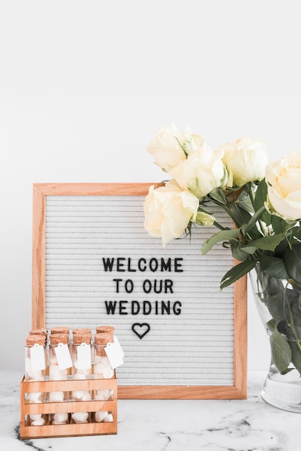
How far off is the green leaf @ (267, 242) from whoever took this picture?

Roughly 0.970 metres

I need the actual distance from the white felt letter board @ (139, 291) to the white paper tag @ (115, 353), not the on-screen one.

Roughly 0.134 metres

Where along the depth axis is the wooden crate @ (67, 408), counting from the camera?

Roughly 0.955 metres

